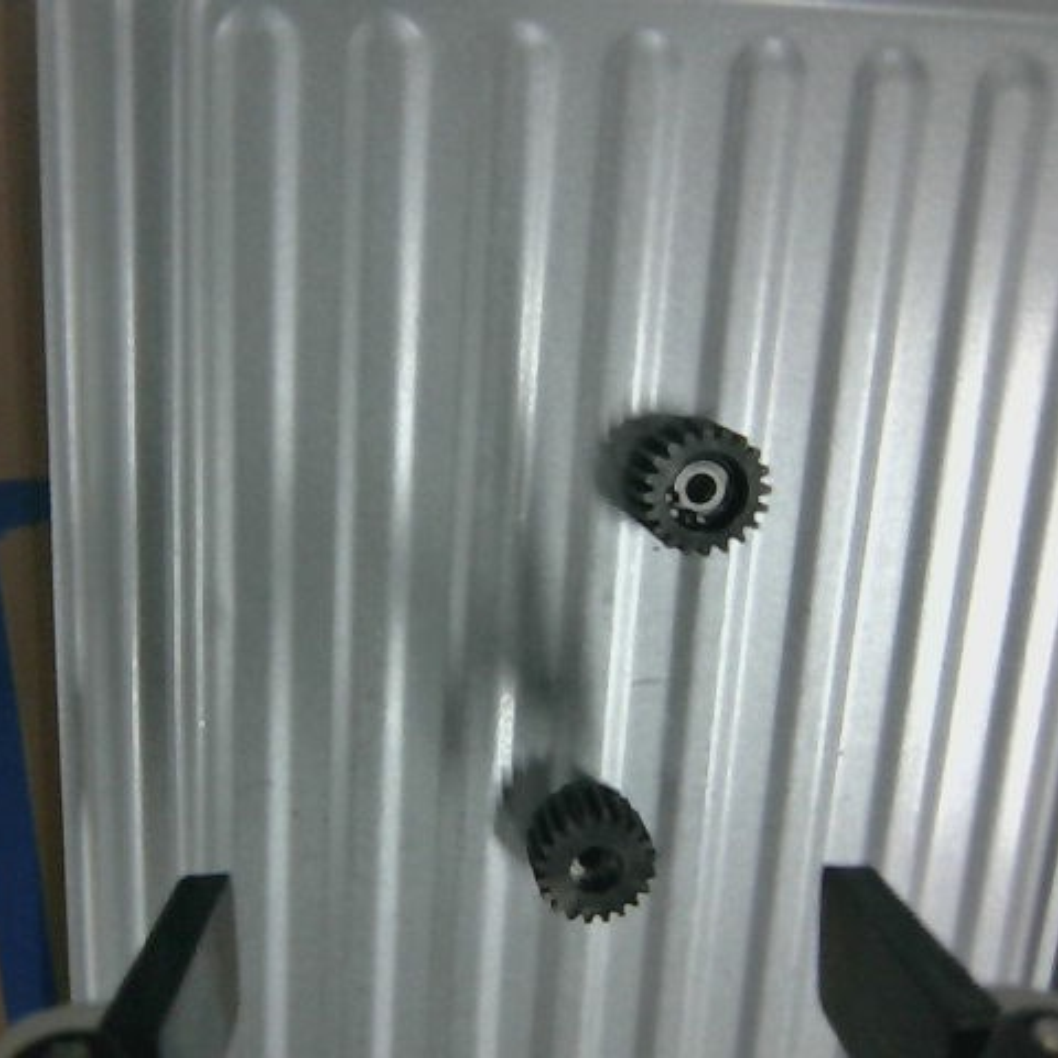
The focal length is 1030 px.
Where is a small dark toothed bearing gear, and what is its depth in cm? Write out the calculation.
Location: (589, 843)
Opposite edges: (559, 792), (620, 914)
Size in pixels = sqrt((620 - 559)**2 + (914 - 792)**2) = 136 px
Physical size ~ 2.4 cm
Depth = focal length * physical size / size in pixels = 1030 * 2.4 / 136 = 18.2 cm
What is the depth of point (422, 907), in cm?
19.6
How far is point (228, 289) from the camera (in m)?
0.170
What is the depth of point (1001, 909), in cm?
20.4
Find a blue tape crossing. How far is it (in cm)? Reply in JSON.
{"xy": [3, 781], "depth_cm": 18.7}
